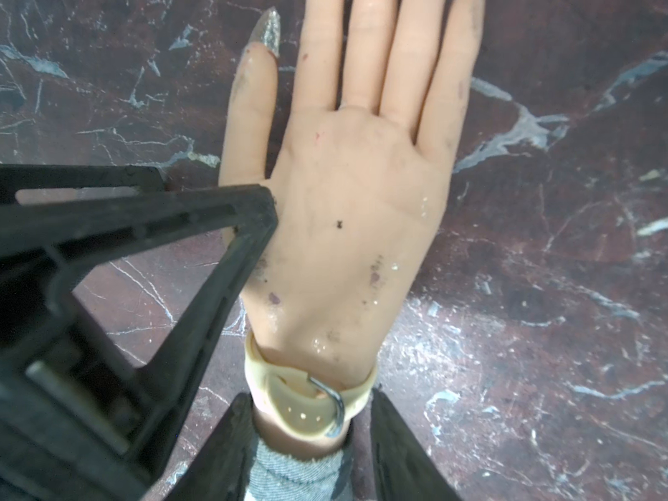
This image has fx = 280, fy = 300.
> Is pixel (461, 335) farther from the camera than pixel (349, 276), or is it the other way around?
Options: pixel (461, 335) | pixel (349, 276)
pixel (461, 335)
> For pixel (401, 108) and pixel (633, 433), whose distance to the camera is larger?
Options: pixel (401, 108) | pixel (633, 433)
pixel (633, 433)
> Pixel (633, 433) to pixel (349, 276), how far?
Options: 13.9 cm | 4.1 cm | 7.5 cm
13.9 cm
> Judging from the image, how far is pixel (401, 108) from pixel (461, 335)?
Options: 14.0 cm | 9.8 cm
9.8 cm
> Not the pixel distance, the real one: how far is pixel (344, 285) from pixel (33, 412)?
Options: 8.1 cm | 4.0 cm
8.1 cm
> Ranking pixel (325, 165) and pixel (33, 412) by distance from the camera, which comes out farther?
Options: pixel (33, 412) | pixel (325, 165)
pixel (325, 165)
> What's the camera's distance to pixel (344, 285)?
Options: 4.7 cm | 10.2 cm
10.2 cm
